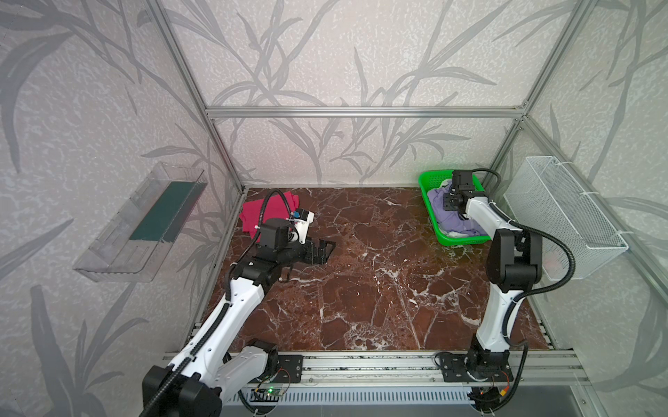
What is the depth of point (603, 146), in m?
0.70
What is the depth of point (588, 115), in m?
0.74
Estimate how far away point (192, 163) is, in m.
0.93
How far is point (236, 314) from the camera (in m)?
0.47
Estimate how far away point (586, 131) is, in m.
0.75
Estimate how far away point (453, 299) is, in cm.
89.2
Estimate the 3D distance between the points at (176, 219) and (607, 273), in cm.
113.9
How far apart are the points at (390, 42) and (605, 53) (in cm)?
58.8
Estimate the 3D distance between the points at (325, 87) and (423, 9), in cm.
37.8
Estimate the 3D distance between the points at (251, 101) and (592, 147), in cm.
111.1
